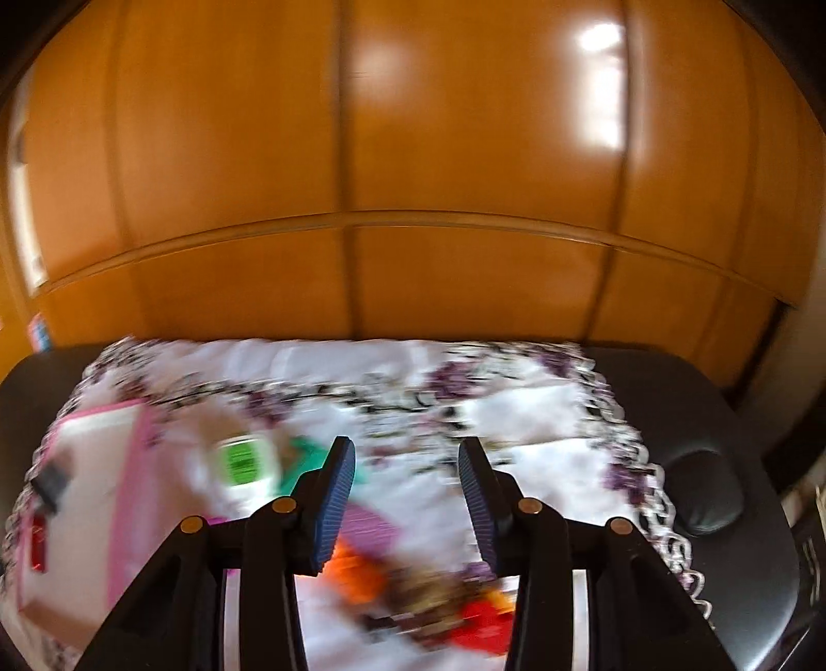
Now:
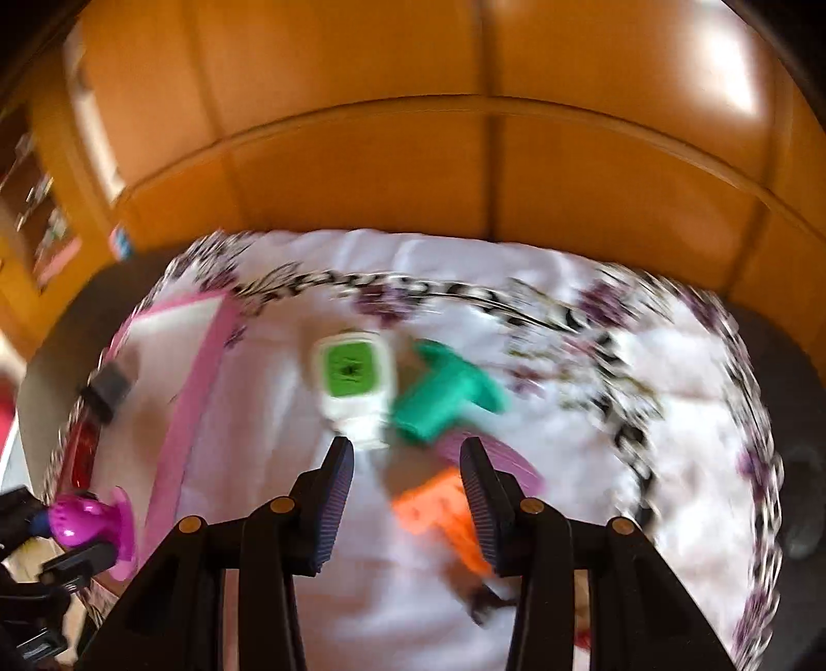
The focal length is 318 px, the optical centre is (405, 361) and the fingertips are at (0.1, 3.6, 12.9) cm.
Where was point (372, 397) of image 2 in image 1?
[262, 483]
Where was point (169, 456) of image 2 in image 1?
[114, 539]
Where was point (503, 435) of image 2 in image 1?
[364, 502]
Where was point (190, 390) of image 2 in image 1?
[123, 485]
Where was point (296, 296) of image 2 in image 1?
[198, 403]
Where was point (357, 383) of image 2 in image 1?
[250, 473]
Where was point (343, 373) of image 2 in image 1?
[238, 467]
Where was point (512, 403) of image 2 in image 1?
[370, 476]
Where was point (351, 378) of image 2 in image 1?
[245, 470]
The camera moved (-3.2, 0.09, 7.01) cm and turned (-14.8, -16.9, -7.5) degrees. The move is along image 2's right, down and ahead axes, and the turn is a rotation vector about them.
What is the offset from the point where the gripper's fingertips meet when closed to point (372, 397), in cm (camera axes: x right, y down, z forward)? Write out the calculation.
In image 1: (262, 483)
Lens distortion: too large to triangulate
Depth by eye: about 19.0 cm
Right of the camera = (x - centre x) * depth / focal length = (372 - 405) * 19.0 / 318 = -2.0 cm
Down from the camera = (y - centre y) * depth / focal length = (397 - 361) * 19.0 / 318 = 2.2 cm
Offset = (right, down, depth) - fingertips = (-2.0, 2.2, 19.0) - (0.1, 3.6, 12.9) = (-2.1, -1.4, 6.1) cm
Between the fingers? no
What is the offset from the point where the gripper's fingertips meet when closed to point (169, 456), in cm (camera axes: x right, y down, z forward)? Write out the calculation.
In image 1: (114, 539)
Lens distortion: too large to triangulate
Depth by eye: about 17.6 cm
Right of the camera: about -17.1 cm
Down from the camera: about 6.9 cm
Offset = (right, down, depth) - fingertips = (-17.1, 6.9, 17.6) - (0.1, 3.6, 12.9) = (-17.2, 3.3, 4.7) cm
Between the fingers? no
